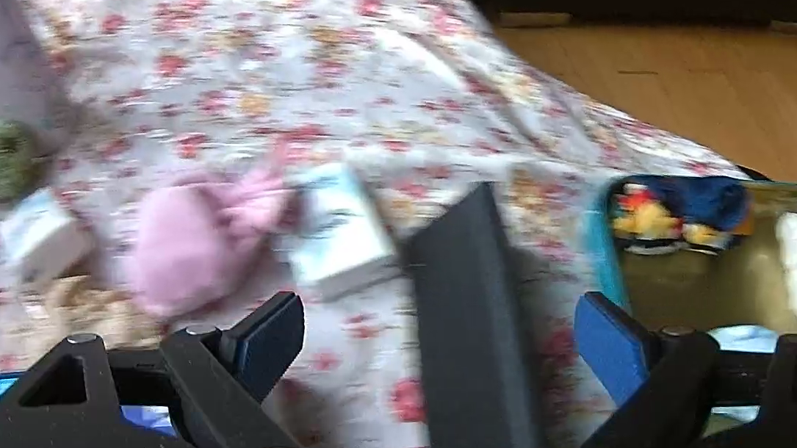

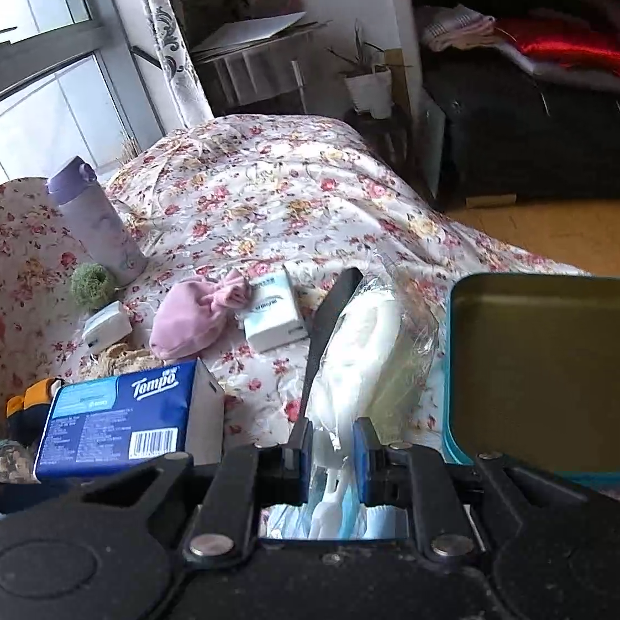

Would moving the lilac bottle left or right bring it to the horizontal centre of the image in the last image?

Right.

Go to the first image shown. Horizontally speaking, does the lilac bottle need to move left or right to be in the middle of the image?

Right.

